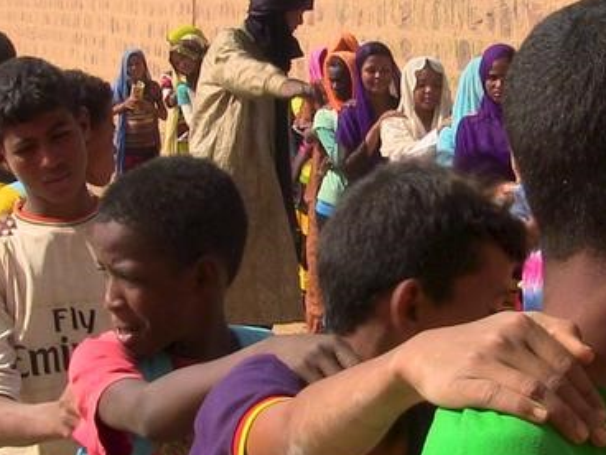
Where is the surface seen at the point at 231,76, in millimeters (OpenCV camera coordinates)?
(-262, -551, 5366)

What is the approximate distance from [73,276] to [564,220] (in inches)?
69.0

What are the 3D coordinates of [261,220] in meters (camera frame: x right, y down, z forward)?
(-0.16, -0.03, 5.52)

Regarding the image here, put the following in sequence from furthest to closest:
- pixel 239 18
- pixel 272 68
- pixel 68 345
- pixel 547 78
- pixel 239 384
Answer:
pixel 239 18
pixel 272 68
pixel 68 345
pixel 239 384
pixel 547 78

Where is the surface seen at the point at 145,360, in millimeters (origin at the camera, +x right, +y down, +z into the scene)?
(-234, 197, 2184)

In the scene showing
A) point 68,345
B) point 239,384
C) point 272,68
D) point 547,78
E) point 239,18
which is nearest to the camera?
point 547,78

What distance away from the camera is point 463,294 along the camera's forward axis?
1.79 meters

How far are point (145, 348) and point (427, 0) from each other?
625 cm

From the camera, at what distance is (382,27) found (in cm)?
876

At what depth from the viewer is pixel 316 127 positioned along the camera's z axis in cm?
741

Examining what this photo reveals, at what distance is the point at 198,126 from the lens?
18.4ft

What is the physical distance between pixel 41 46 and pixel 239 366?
61.4ft

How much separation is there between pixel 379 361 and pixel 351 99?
646cm

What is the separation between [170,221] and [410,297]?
557 mm

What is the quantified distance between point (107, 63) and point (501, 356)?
50.9ft

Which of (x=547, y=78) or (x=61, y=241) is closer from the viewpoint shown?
(x=547, y=78)

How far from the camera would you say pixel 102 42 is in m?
16.6

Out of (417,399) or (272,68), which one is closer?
(417,399)

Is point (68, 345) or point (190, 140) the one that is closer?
point (68, 345)

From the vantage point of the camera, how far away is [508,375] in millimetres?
1174

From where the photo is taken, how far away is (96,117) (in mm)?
3714

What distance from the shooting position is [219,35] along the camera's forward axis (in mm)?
5618

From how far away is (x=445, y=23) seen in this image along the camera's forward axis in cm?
795
